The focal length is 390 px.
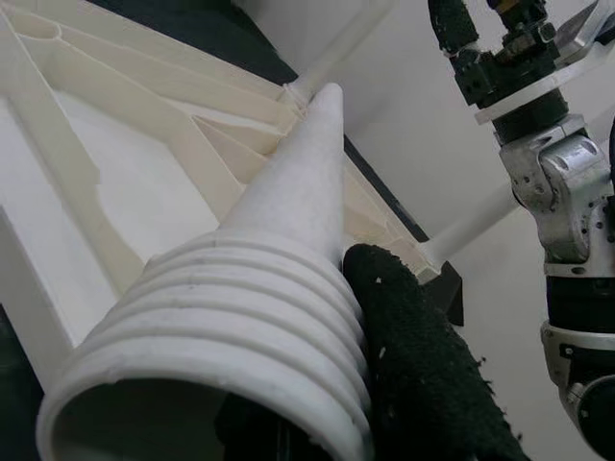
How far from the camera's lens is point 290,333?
2.73 inches

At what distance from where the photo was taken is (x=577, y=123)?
0.260m

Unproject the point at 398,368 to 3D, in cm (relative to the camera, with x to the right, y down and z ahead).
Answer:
(1.5, 2.3, 6.8)

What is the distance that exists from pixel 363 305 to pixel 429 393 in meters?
0.021

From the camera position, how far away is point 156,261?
84 mm

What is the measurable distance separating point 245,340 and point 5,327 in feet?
0.437

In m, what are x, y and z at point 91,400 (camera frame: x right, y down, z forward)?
(-0.043, 0.033, 0.076)

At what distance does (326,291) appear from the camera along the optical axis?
0.076 meters

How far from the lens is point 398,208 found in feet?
2.609

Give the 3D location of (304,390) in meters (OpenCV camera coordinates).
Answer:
(-0.001, 0.025, 0.062)

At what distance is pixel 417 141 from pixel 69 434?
79.6 centimetres

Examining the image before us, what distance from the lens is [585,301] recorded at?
276 mm

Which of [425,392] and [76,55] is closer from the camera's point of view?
[425,392]

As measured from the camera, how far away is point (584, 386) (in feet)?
0.913

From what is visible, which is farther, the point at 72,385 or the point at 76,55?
the point at 76,55

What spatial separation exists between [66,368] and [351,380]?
4.9 centimetres

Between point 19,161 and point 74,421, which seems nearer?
point 74,421

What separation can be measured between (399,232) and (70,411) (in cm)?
46.1

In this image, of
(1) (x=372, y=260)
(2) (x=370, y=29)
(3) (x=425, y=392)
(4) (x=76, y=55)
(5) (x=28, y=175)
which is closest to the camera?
(3) (x=425, y=392)

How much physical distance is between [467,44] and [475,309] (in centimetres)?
61.8

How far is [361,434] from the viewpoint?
0.215 ft

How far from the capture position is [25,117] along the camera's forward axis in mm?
199

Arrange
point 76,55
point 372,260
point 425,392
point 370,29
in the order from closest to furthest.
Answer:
point 425,392
point 372,260
point 76,55
point 370,29
